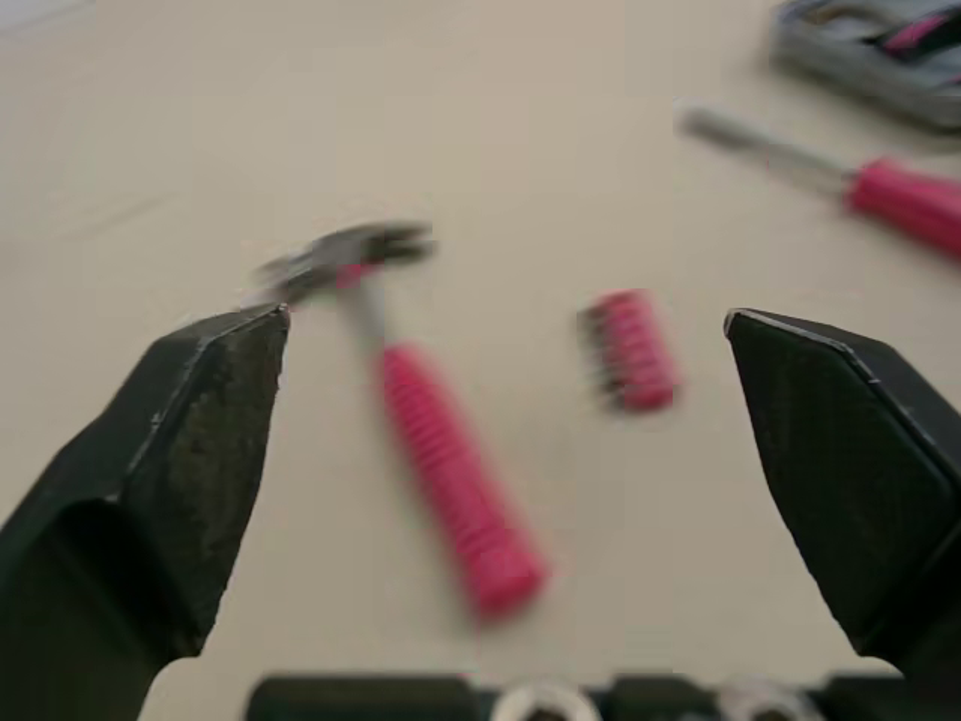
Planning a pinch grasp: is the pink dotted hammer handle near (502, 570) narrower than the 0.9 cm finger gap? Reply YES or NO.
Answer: NO.
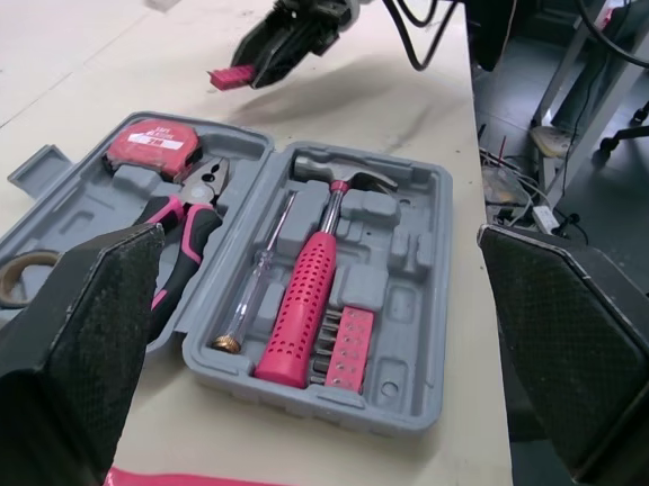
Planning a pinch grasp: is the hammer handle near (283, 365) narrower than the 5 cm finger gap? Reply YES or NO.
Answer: YES.
